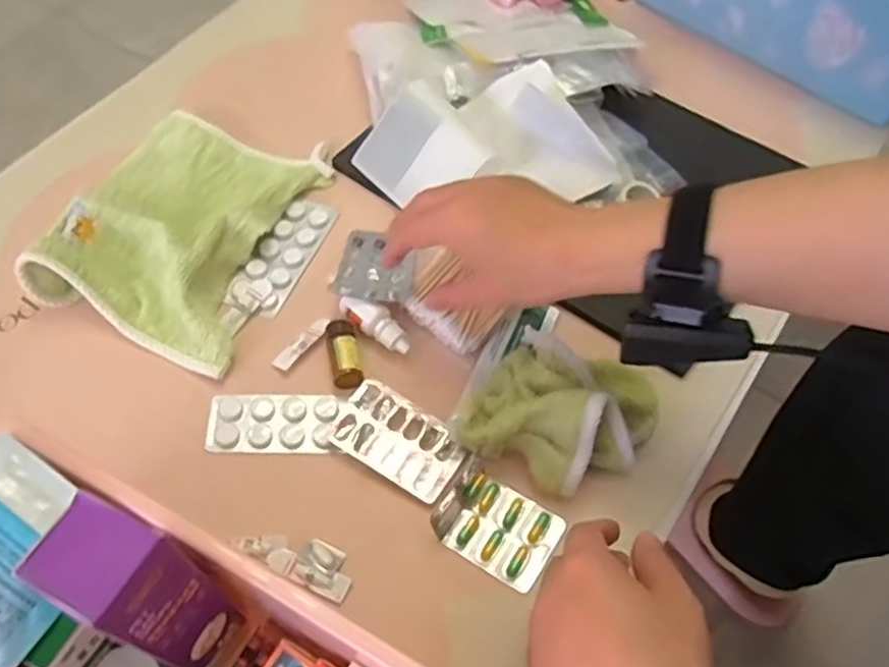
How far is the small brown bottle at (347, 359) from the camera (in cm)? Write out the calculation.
Opposite edges: (338, 318), (350, 390)
Real span ≈ 5.2 cm
Span in pixels = √((350 − 338)² + (390 − 318)²) = 73 px
Focal length ≈ 700 px
Distance from the camera = focal length × real span / span in pixels = 700 × 5.2 / 73 = 49.9 cm
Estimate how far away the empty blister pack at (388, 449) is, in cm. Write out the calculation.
Opposite edges: (339, 404), (455, 478)
Real span ≈ 9.4 cm
Span in pixels = √((455 − 339)² + (478 − 404)²) = 138 px
Distance from the camera = focal length × real span / span in pixels = 700 × 9.4 / 138 = 47.7 cm
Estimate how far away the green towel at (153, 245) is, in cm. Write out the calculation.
Opposite edges: (321, 146), (196, 374)
Real span ≈ 20.5 cm
Span in pixels = √((321 − 196)² + (374 − 146)²) = 260 px
Distance from the camera = focal length × real span / span in pixels = 700 × 20.5 / 260 = 55.2 cm
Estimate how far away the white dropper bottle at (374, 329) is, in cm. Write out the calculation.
Opposite edges: (339, 300), (409, 346)
Real span ≈ 6.2 cm
Span in pixels = √((409 − 339)² + (346 − 300)²) = 84 px
Distance from the camera = focal length × real span / span in pixels = 700 × 6.2 / 84 = 51.7 cm
